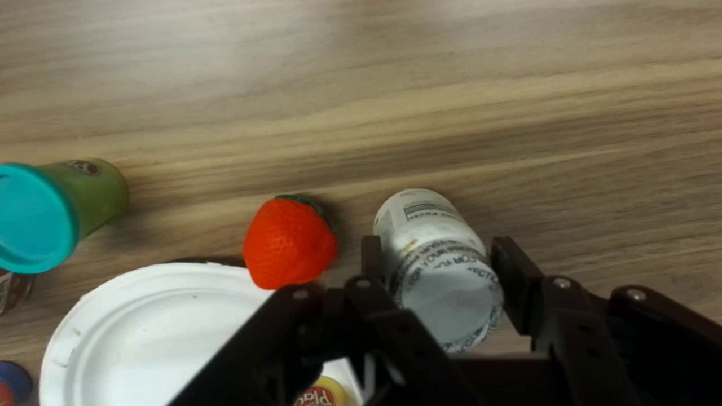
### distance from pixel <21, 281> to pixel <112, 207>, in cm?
8 cm

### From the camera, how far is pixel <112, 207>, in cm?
22 cm

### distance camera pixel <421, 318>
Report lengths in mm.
147 mm

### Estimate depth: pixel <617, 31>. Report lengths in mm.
196 mm

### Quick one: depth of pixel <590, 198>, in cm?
22 cm

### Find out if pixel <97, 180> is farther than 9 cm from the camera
yes

